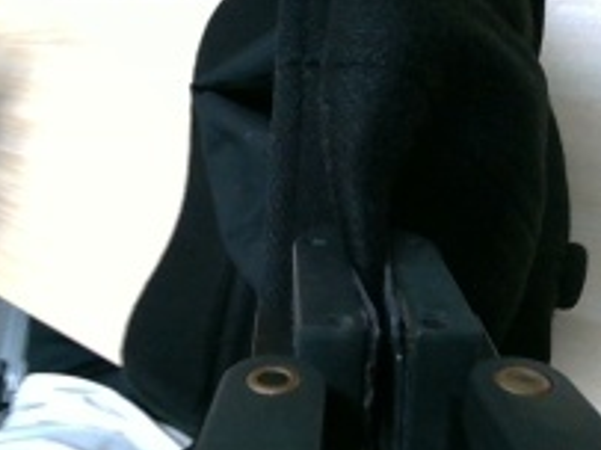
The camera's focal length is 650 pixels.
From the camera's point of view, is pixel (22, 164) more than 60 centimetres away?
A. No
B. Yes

A

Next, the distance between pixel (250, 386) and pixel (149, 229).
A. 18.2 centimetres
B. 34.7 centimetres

B

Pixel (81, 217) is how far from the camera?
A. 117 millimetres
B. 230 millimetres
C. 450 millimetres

C

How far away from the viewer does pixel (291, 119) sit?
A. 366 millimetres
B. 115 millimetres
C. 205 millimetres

B

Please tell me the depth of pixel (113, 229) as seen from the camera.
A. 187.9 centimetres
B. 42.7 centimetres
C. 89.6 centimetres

B

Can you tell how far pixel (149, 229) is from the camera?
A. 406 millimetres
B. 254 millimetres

A

